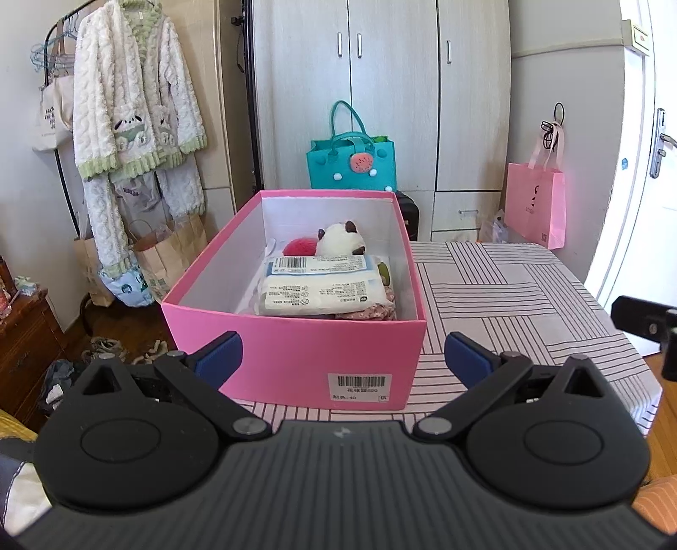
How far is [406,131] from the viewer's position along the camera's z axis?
1.152 metres

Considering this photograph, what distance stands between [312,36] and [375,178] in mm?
594

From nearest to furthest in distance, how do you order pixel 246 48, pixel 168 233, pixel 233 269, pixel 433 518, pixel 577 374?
pixel 433 518
pixel 577 374
pixel 233 269
pixel 246 48
pixel 168 233

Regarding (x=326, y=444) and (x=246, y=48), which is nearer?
(x=326, y=444)

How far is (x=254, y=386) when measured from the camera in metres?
0.253

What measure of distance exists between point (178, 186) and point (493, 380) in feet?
4.455

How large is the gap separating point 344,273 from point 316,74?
3.180 ft

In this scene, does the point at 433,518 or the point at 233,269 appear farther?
the point at 233,269

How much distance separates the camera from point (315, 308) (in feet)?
1.022

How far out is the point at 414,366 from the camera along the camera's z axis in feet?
0.736

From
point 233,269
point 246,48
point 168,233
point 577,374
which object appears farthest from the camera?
point 168,233

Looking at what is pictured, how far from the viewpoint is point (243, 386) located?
0.256 metres

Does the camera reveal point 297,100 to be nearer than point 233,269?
No

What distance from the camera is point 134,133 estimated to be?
0.775 m

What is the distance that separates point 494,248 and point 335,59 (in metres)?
0.904

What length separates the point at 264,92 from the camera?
3.379ft

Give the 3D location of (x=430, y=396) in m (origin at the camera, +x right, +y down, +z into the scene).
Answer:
(0.085, 0.129, 0.273)

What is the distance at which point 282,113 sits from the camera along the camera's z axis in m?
1.078

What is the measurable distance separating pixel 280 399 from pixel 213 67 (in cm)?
128.5

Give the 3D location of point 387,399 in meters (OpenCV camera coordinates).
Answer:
(0.040, 0.118, 0.248)

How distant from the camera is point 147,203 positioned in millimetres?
1270

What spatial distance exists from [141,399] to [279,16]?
1.259 m

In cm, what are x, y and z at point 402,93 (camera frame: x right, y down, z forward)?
(23.7, -63.9, 107.6)
